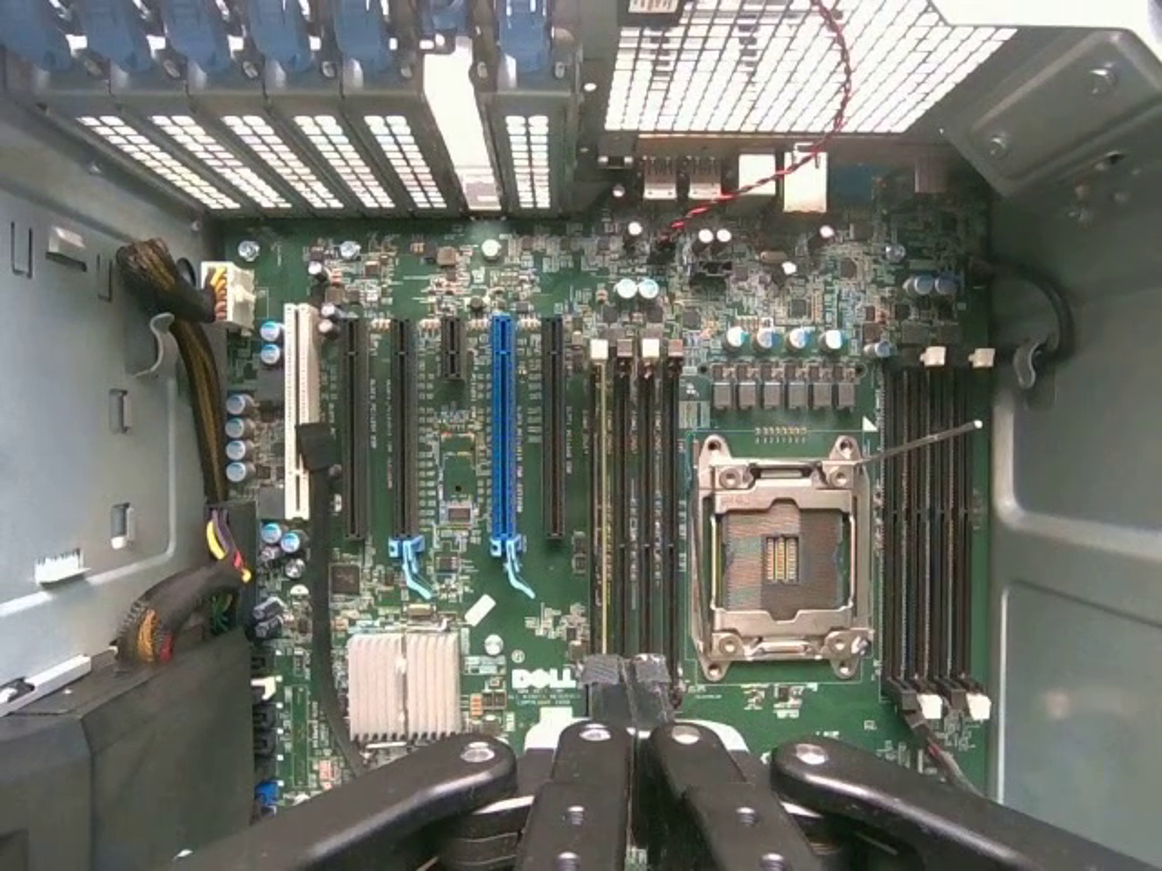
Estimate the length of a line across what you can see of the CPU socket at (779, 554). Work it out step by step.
Actual span ≈ 8.4 cm
Edges: (778, 459), (781, 658)
Apparent span = sqrt((781 - 778)^2 + (658 - 459)^2) = 199 px
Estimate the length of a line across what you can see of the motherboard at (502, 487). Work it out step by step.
Actual span ≈ 32.0 cm
Edges: (234, 495), (985, 473)
Apparent span = sqrt((985 - 234)^2 + (495 - 473)^2) = 751 px
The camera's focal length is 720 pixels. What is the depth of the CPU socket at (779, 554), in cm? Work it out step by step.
Distance from the camera = focal length * actual span / apparent span = 720 * 8.4 / 199 = 30.4 cm
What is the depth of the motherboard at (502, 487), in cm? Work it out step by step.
Distance from the camera = focal length * actual span / apparent span = 720 * 32.0 / 751 = 30.7 cm
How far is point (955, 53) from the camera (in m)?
0.209
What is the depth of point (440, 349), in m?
0.290
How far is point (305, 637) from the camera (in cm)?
30.0
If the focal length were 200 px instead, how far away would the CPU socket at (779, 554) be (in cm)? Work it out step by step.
Distance from the camera = focal length * actual span / apparent span = 200 * 8.4 / 199 = 8.4 cm
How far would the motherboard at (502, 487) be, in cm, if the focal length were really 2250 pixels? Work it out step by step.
Distance from the camera = focal length * actual span / apparent span = 2250 * 32.0 / 751 = 95.9 cm
